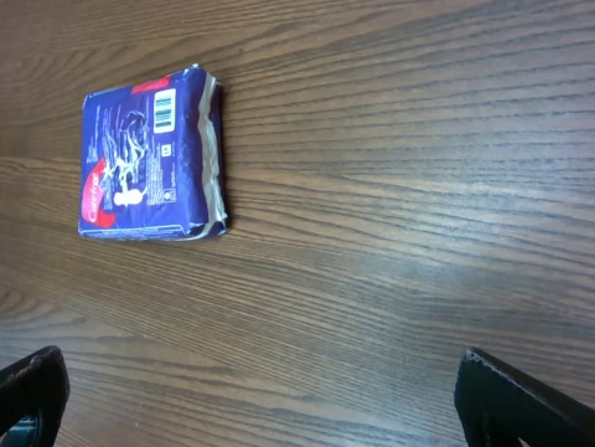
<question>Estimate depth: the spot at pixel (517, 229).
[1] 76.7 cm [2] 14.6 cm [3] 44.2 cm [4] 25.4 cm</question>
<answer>4</answer>
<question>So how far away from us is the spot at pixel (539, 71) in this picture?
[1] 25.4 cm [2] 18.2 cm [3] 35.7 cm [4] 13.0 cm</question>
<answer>1</answer>
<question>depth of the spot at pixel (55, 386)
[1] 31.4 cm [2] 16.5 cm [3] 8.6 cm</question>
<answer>3</answer>
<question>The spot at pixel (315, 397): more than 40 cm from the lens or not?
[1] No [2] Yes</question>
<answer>1</answer>
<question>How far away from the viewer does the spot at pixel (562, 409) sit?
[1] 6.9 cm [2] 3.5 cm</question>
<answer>1</answer>
